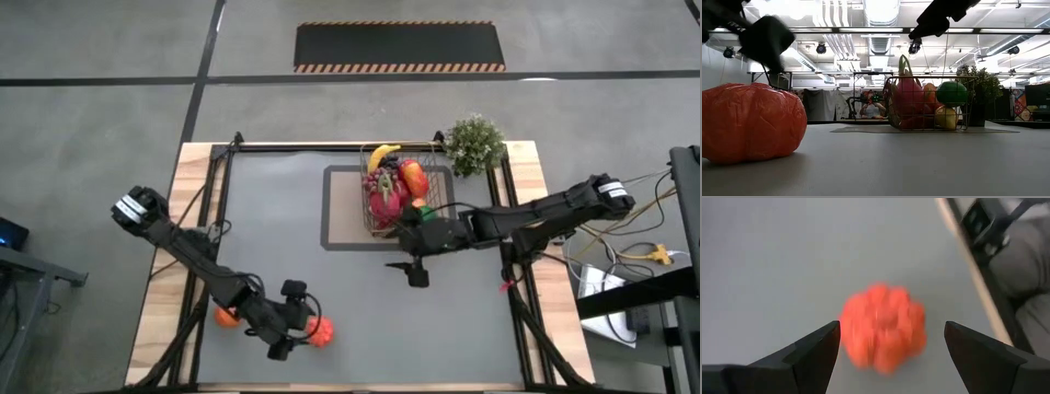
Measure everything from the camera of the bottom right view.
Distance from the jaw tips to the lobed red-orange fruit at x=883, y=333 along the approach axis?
2.1 centimetres

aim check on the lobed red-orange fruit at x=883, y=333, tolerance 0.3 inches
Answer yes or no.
No

